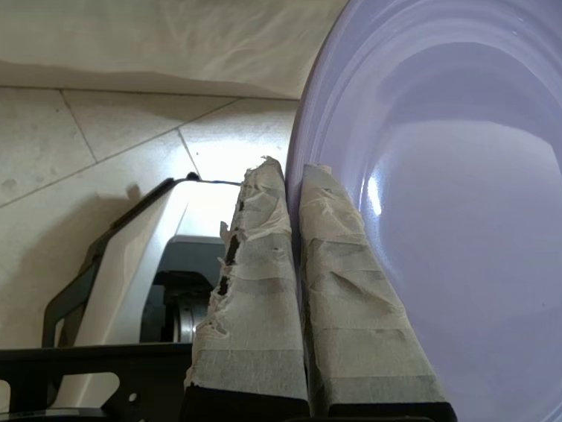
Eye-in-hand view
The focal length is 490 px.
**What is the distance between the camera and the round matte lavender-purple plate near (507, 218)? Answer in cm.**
Roughly 18.8 cm from the viewpoint.

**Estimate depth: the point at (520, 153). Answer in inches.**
I'd say 7.5 in.

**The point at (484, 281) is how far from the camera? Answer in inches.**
The camera is 7.2 in from the point at (484, 281).

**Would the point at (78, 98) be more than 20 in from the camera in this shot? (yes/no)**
yes

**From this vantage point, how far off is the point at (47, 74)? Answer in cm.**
About 75.4 cm from the camera.

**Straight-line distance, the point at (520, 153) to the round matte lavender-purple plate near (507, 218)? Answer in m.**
Looks like 0.026 m.

